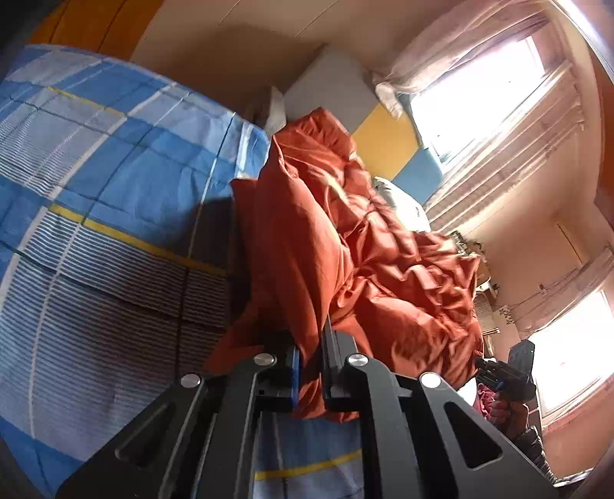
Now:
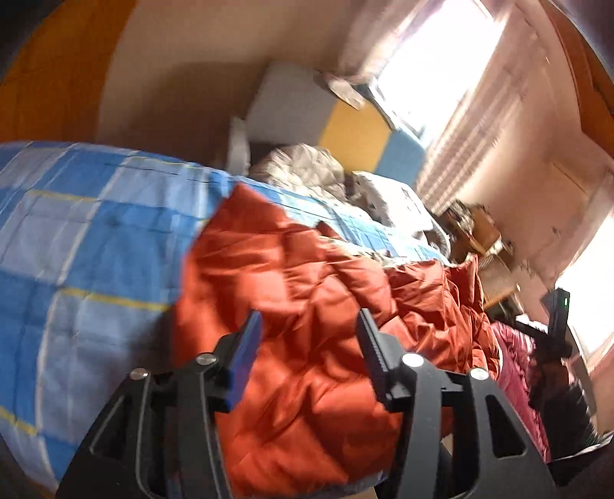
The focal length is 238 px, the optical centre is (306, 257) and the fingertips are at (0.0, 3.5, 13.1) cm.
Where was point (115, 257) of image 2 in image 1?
[133, 183]
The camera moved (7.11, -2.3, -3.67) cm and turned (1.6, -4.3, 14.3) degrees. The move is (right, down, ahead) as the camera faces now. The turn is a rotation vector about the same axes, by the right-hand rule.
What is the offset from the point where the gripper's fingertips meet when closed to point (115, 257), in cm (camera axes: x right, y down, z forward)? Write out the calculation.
Same point in image 1: (133, 183)
Lens distortion: too large to triangulate
Depth by eye ≈ 20.9 cm
Right of the camera ≈ -22.1 cm
Down from the camera ≈ 0.0 cm
From the fingertips = (right, down, depth) − fingertips = (-22.1, 0.0, 20.9) − (0.0, 3.5, 13.1) = (-22.1, -3.5, 7.8) cm
Is that point where the fingertips would close? no
